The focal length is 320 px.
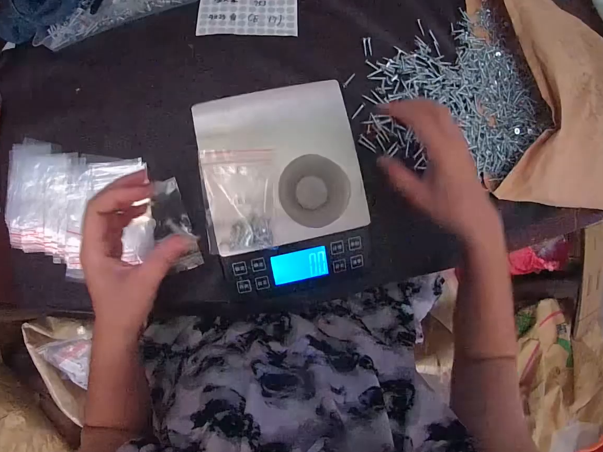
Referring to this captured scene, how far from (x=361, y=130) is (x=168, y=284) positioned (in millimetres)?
316

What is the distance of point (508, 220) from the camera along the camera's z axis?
0.382 m

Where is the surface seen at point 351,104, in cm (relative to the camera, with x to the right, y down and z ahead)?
(6.1, -14.1, 35.6)

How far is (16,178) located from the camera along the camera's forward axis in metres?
0.291

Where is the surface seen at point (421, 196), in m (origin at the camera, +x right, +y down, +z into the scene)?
(0.107, -0.025, 0.273)

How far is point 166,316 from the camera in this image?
0.407 meters

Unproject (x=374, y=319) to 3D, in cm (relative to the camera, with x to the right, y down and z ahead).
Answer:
(10.2, 12.9, 42.5)

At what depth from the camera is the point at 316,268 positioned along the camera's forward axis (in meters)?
0.350

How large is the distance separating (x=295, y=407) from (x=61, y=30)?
1.734 ft

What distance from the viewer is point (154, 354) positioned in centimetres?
41.0

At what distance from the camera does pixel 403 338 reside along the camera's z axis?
1.275 feet

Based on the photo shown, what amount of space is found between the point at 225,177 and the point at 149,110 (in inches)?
5.46

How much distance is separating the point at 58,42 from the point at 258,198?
355mm

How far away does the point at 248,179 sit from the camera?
0.302 meters

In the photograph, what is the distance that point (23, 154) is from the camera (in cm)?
29.4

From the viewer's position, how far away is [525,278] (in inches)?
31.04

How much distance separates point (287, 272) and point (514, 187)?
316mm
